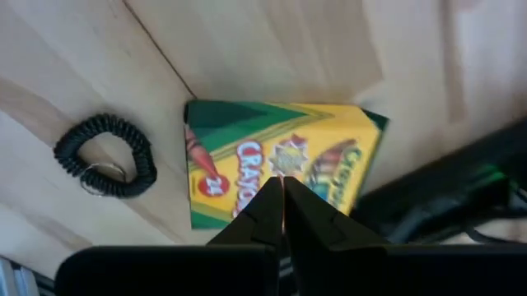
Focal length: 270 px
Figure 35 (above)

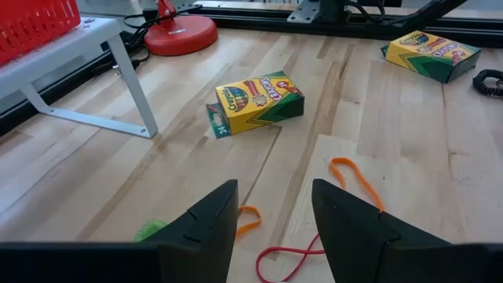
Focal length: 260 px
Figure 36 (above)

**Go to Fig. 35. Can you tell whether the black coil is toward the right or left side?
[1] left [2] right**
[1]

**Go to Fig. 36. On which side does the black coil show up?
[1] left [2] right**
[2]

